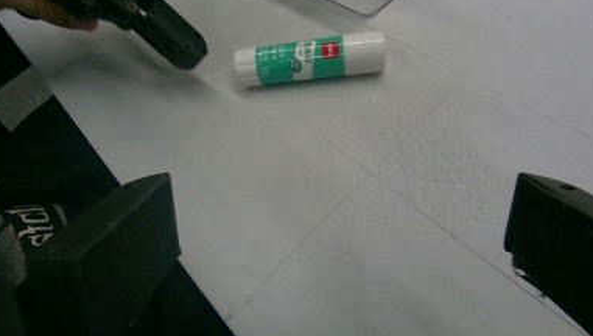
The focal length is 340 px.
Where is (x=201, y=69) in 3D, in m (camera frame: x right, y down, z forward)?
(-0.071, -0.075, 0.257)

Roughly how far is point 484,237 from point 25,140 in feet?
1.170

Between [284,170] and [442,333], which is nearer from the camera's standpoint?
[442,333]

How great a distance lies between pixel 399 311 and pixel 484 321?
0.037 meters

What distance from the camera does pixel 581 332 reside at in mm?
138

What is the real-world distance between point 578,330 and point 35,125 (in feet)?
1.324

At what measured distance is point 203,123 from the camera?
0.232m

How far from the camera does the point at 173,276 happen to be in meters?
0.187

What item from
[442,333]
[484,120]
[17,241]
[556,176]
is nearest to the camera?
[442,333]

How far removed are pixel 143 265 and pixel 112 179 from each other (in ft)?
0.629

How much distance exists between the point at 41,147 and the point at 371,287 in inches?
11.23

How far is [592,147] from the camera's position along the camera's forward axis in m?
0.172

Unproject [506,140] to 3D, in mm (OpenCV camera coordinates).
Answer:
(118, -15, 184)

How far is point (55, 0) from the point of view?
192 mm

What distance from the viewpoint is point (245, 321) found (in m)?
0.168

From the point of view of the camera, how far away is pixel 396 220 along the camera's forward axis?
17.5 cm

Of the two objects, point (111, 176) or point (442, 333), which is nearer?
point (442, 333)

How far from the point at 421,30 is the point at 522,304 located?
0.594ft

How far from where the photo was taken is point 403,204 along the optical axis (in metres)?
0.179

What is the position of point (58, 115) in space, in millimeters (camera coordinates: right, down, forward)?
(-202, -45, 293)

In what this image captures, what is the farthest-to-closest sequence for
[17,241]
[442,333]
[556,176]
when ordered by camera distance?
[17,241] → [556,176] → [442,333]

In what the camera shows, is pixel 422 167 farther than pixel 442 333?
Yes

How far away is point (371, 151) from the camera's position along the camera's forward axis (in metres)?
0.197
